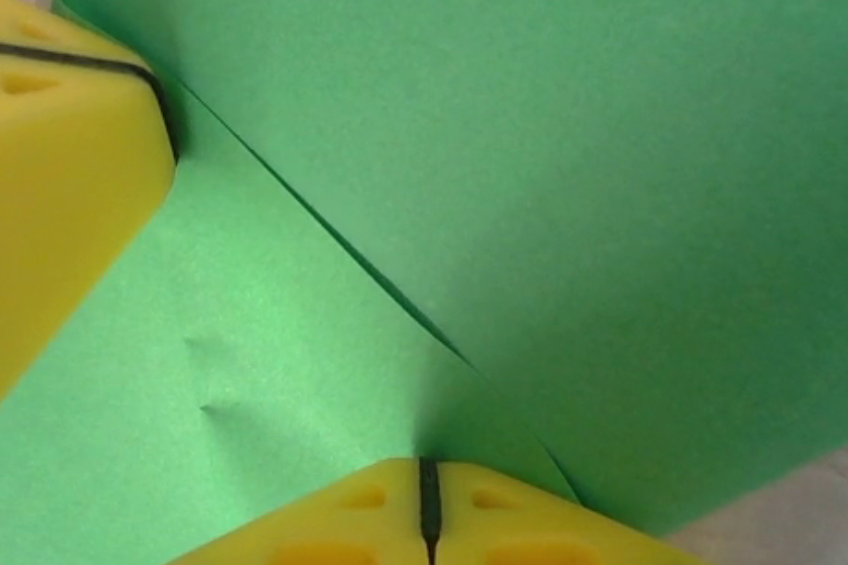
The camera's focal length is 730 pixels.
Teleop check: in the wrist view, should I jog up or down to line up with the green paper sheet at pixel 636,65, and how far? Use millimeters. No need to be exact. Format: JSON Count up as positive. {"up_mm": 58}
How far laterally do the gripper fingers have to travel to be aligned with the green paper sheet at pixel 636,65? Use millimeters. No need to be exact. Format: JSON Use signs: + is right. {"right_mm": 16}
